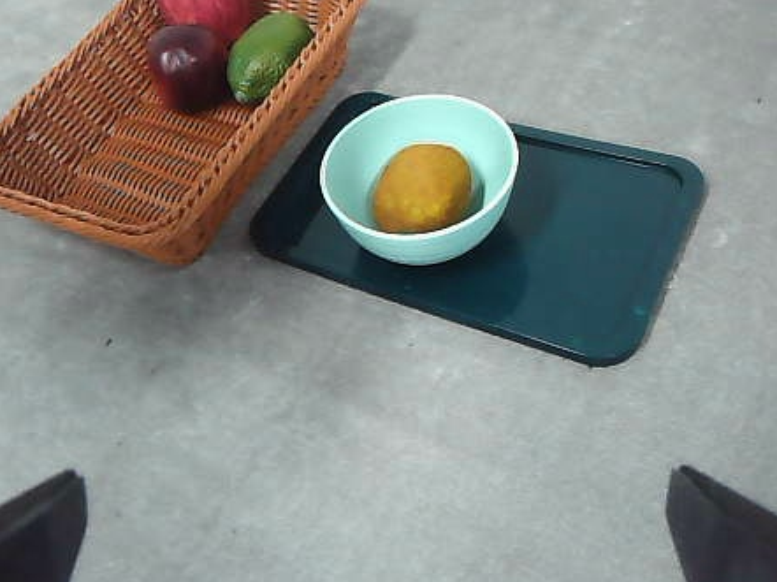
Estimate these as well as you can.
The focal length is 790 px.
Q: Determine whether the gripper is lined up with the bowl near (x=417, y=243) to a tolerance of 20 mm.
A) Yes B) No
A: B
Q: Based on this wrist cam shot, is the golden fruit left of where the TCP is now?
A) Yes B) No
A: B
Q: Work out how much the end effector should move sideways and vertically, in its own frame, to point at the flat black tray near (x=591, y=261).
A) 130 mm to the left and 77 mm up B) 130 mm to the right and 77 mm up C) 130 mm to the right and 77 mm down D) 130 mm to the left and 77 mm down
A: C
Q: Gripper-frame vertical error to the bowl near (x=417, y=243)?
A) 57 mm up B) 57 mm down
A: B
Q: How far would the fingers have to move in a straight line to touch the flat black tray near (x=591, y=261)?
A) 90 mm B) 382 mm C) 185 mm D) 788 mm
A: B
